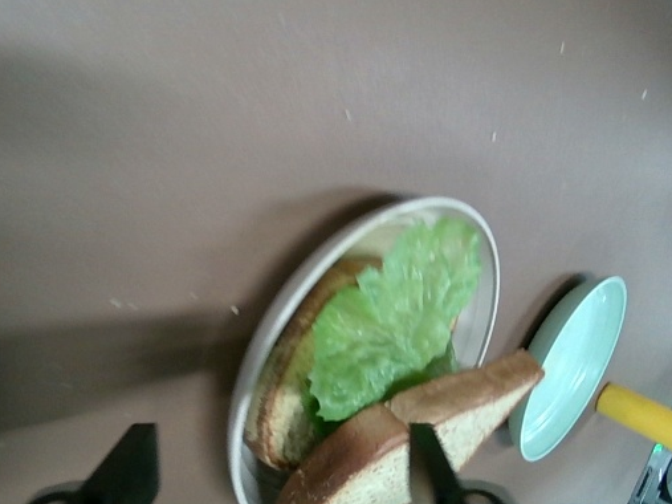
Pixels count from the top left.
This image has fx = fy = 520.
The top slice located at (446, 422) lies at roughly 25 cm from the camera.
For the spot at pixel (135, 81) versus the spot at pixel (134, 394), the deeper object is the spot at pixel (134, 394).
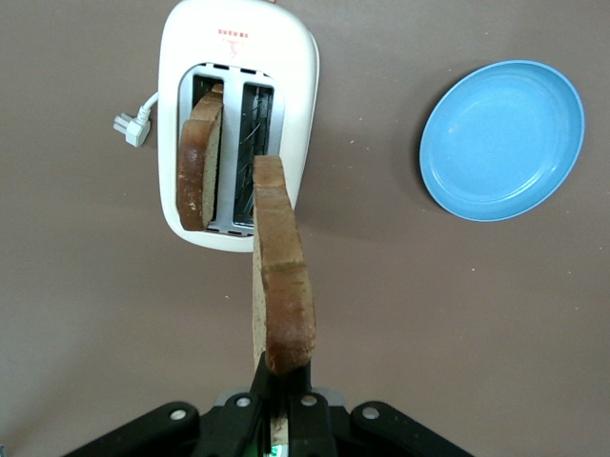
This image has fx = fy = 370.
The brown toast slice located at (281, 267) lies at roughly 13 cm from the camera.
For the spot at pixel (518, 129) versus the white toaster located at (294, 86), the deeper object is the spot at pixel (518, 129).
